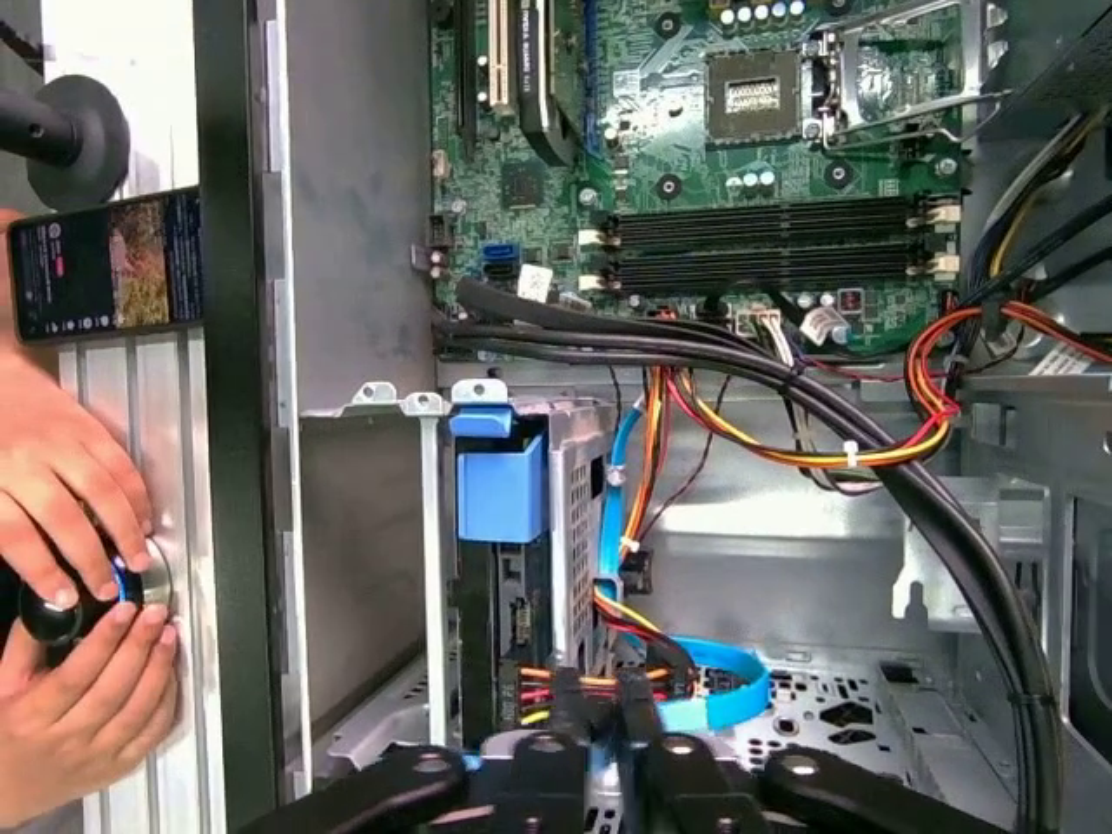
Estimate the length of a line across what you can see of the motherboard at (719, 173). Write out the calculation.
Real span ≈ 24.3 cm
Edge pixels: (432, 169), (960, 178)
Apparent span = √((960 - 432)² + (178 - 169)²) = 528 px
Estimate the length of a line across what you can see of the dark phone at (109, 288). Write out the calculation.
Real span ≈ 7.6 cm
Edge pixels: (102, 207), (114, 333)
Apparent span = √((114 - 102)² + (333 - 207)²) = 127 px
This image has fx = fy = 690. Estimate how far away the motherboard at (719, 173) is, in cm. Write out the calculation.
Distance from the camera = focal length × real span / apparent span = 690 × 24.3 / 528 = 31.8 cm
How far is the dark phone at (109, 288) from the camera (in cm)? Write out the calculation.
Distance from the camera = focal length × real span / apparent span = 690 × 7.6 / 127 = 41.3 cm
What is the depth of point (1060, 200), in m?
0.288
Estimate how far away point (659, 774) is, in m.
0.102
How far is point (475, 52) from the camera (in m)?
0.339
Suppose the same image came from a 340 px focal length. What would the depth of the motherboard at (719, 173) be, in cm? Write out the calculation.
Distance from the camera = focal length × real span / apparent span = 340 × 24.3 / 528 = 15.6 cm
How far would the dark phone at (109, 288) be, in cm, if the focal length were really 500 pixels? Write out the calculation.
Distance from the camera = focal length × real span / apparent span = 500 × 7.6 / 127 = 29.9 cm
